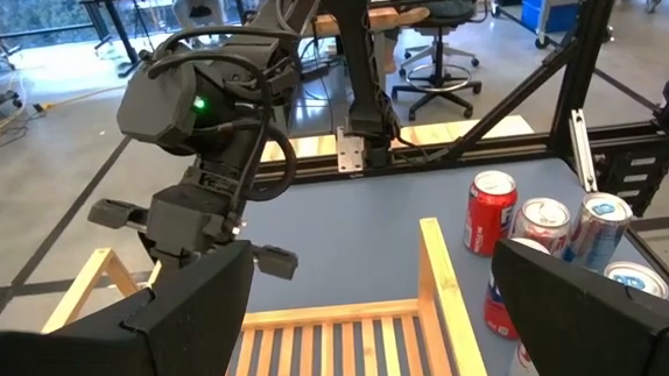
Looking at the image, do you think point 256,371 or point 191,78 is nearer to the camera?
point 191,78

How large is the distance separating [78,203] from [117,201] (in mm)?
2470

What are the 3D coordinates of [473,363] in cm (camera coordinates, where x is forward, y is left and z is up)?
(28.1, -10.5, -13.3)

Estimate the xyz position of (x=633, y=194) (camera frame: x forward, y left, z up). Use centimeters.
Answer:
(82.5, -66.7, -1.6)

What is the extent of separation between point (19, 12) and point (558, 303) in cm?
602.6

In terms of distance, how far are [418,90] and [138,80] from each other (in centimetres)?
293.2

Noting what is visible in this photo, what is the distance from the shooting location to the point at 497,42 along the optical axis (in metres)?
3.94

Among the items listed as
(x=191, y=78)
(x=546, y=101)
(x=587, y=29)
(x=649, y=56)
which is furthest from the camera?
(x=649, y=56)

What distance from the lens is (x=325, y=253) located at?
0.63m

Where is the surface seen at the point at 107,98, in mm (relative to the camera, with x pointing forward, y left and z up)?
(3793, 2284, 904)

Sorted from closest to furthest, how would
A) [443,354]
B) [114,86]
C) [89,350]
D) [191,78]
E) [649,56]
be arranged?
1. [89,350]
2. [191,78]
3. [443,354]
4. [649,56]
5. [114,86]

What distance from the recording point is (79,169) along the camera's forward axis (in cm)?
269.7

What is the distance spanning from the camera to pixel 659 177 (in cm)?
79.5

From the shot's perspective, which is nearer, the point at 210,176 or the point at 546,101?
the point at 210,176

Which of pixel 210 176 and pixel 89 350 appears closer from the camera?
pixel 89 350

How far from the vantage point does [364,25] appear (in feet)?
1.91

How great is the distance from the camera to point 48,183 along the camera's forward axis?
259.1cm

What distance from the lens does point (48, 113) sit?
3.63 m

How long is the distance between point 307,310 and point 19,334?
0.50m

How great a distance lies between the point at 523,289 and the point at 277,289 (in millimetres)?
520

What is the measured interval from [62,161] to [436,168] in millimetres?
3042

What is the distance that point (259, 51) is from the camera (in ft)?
1.20

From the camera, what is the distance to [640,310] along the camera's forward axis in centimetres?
6.4
